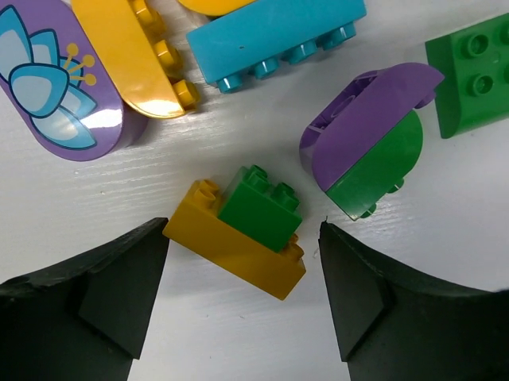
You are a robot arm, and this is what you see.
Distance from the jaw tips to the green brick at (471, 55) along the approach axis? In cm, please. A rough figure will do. 4 cm
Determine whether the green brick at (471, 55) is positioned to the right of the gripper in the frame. Yes
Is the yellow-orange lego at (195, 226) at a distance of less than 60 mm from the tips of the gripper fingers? Yes
